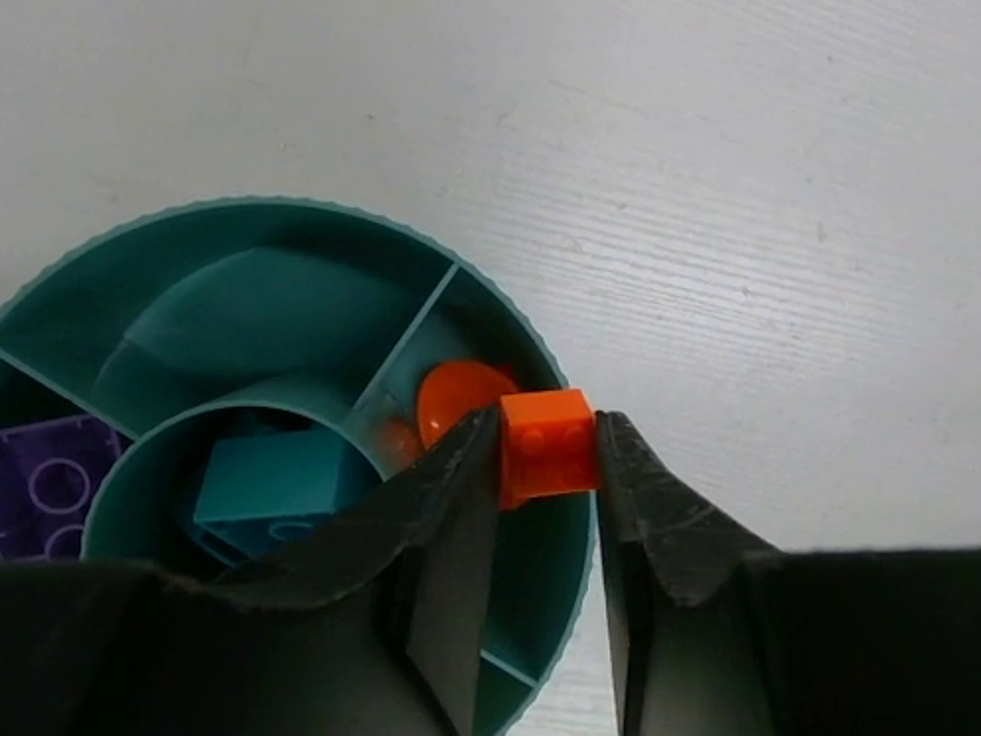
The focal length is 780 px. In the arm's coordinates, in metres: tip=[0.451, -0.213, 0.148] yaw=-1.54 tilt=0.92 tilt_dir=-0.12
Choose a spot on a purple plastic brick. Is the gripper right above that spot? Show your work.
Purple plastic brick: pixel (38, 470)
Spot straight below the gripper: (541, 426)
Offset right in the image ≈ -0.110 m
Offset up in the image ≈ -0.013 m
Image right, in the arm's axes = (cos(yaw), sin(yaw)) = (cos(-1.54), sin(-1.54)) = (0.031, -1.000)
Image up, in the arm's axes = (-sin(yaw), cos(yaw)) = (1.000, 0.031)
Move = offset right · image right + offset up · image up = -0.110 · (0.031, -1.000) + (-0.013) · (1.000, 0.031) = (-0.016, 0.110) m
Goal = tip + move = (0.451, -0.213) + (-0.016, 0.110) = (0.435, -0.103) m
Length of the move = √((-0.016)² + 0.110²) = 0.111 m
Lined up (within 0.02 m)? 0.111 ≥ 0.02, so no
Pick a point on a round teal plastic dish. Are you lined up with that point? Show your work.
Round teal plastic dish: pixel (214, 320)
Spot straight below the gripper: (541, 426)
Offset right in the image ≈ -0.085 m
Offset up in the image ≈ 0.025 m
Image right, in the arm's axes = (cos(yaw), sin(yaw)) = (cos(-1.54), sin(-1.54)) = (0.031, -1.000)
Image up, in the arm's axes = (-sin(yaw), cos(yaw)) = (1.000, 0.031)
Move = offset right · image right + offset up · image up = -0.085 · (0.031, -1.000) + 0.025 · (1.000, 0.031) = (0.022, 0.086) m
Goal = tip + move = (0.451, -0.213) + (0.022, 0.086) = (0.473, -0.127) m
Length of the move = √(0.022² + 0.086²) = 0.089 m
Lined up (within 0.02 m)? 0.089 ≥ 0.02, so no
